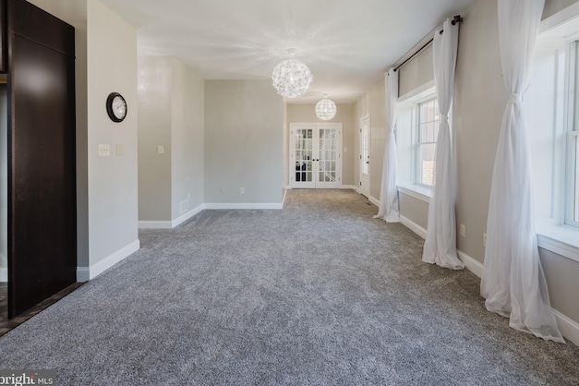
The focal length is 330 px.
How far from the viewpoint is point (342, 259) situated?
11.6ft

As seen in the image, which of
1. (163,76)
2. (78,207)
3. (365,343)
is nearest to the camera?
(365,343)

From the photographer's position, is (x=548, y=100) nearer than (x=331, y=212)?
Yes

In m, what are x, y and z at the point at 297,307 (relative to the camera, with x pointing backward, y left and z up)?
(-2.43, -0.06, -0.83)

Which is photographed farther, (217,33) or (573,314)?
(217,33)

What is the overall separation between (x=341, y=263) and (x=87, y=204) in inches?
97.0

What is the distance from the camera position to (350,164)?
1077cm

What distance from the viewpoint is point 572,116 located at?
7.68 feet

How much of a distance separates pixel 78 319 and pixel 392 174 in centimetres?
482

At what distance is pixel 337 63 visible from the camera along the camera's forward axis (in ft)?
17.8

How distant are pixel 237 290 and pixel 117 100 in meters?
2.27

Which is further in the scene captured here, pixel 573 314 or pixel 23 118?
pixel 23 118

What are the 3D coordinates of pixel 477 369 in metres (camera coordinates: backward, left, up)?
(-1.69, -0.95, -0.90)

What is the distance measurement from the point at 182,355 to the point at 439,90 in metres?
3.47

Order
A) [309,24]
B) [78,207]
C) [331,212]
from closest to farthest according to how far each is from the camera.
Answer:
[78,207] → [309,24] → [331,212]

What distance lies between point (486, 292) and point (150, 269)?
9.66 ft

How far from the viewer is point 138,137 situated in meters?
5.07

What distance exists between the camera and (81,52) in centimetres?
293

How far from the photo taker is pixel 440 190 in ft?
11.5

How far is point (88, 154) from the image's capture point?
2974mm

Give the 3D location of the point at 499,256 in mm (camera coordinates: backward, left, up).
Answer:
(-2388, -1496, -452)

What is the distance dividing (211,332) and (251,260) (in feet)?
4.85

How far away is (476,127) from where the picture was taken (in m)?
3.13
